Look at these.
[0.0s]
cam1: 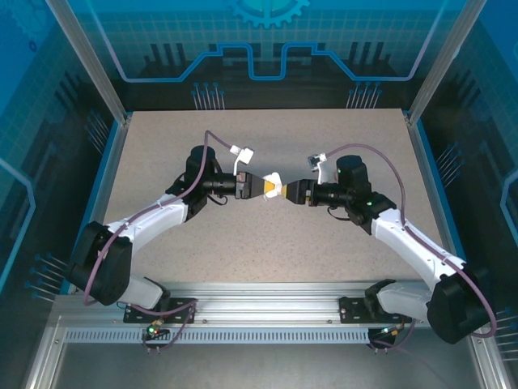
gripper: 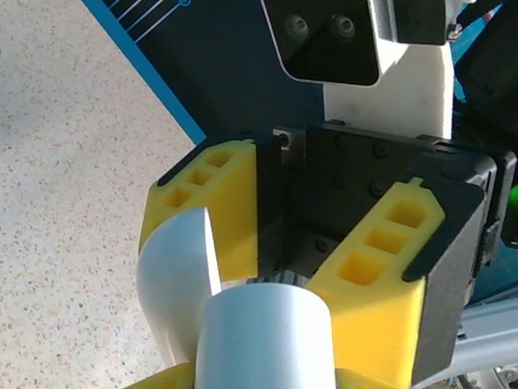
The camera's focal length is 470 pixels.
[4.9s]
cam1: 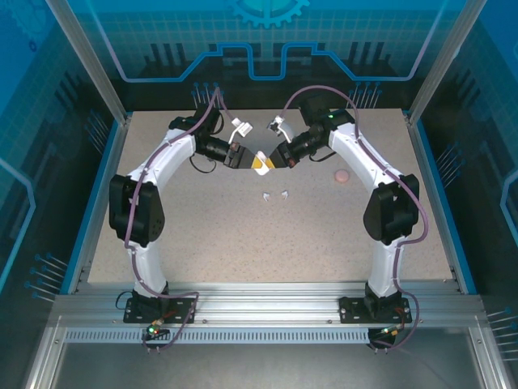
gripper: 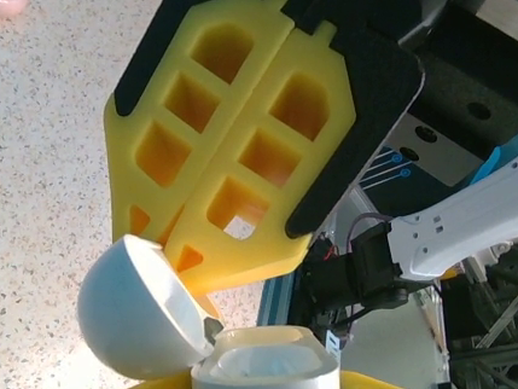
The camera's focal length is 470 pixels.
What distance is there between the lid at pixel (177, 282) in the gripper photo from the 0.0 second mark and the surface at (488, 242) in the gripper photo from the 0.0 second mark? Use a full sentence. The 3D distance between the lid at pixel (177, 282) in the gripper photo from the 0.0 second mark and the surface at (488, 242) in the gripper photo from the 0.0 second mark comes to 11.6 cm.
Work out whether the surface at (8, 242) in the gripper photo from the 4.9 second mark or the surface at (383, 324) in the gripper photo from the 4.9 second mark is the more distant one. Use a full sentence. Between the surface at (383, 324) in the gripper photo from the 4.9 second mark and the surface at (8, 242) in the gripper photo from the 4.9 second mark, the one that lies farther from the camera is the surface at (383, 324) in the gripper photo from the 4.9 second mark.
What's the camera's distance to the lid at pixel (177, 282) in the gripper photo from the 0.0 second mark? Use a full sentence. Looking through the camera, the lid at pixel (177, 282) in the gripper photo from the 0.0 second mark is about 9.3 cm away.
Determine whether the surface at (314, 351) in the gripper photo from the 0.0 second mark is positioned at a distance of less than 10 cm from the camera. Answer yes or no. yes
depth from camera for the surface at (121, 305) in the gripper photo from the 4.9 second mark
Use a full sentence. The camera depth at the surface at (121, 305) in the gripper photo from the 4.9 second mark is 6.7 cm.
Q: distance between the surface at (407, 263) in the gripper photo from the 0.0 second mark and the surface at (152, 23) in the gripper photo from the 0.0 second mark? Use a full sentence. The distance separating the surface at (407, 263) in the gripper photo from the 0.0 second mark and the surface at (152, 23) in the gripper photo from the 0.0 second mark is roughly 63.6 cm.
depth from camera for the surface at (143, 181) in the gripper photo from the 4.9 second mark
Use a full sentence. The depth of the surface at (143, 181) in the gripper photo from the 4.9 second mark is 9.5 cm.
